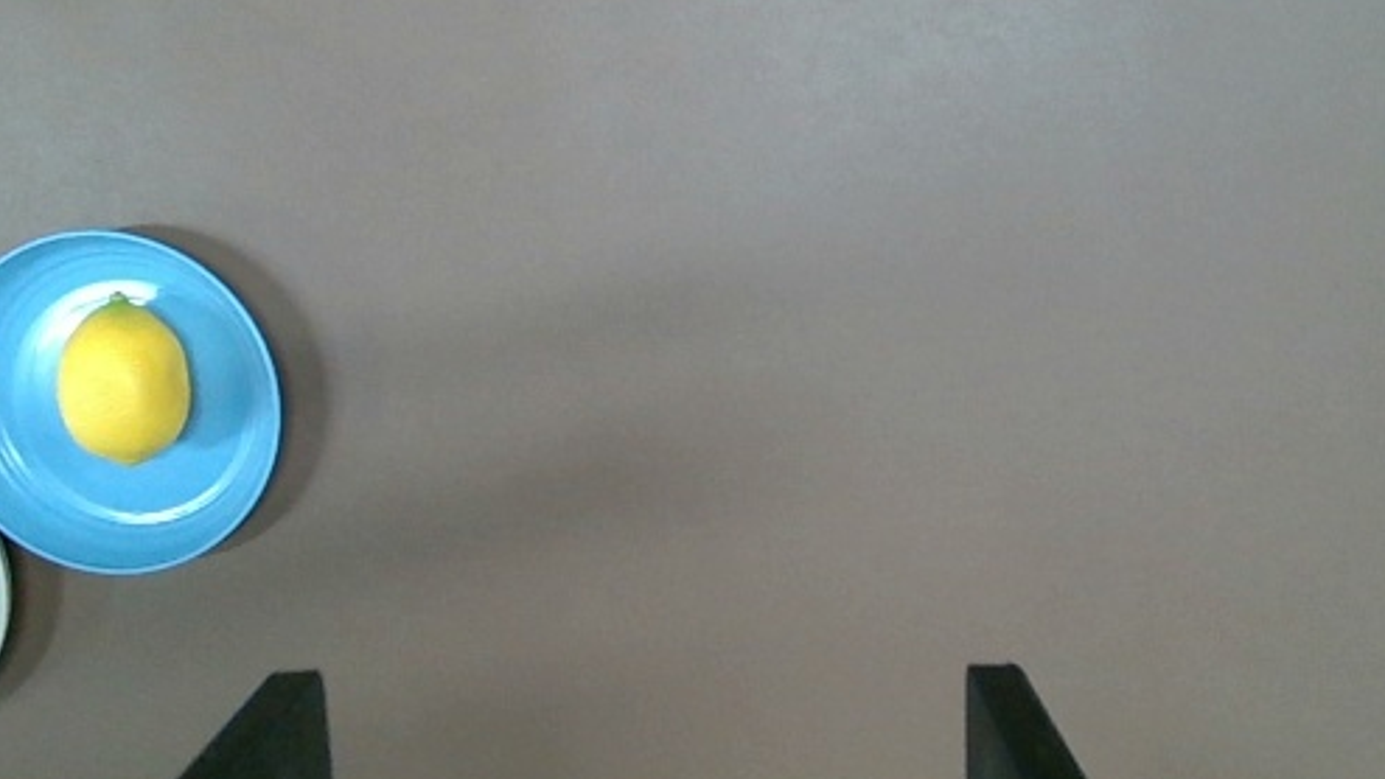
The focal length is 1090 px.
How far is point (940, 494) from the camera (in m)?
0.627
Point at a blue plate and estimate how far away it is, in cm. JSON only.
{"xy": [77, 508], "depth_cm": 63.7}
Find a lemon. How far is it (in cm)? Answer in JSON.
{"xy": [127, 382], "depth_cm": 57.1}
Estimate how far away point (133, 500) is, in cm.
63.7
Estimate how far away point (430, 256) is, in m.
0.618
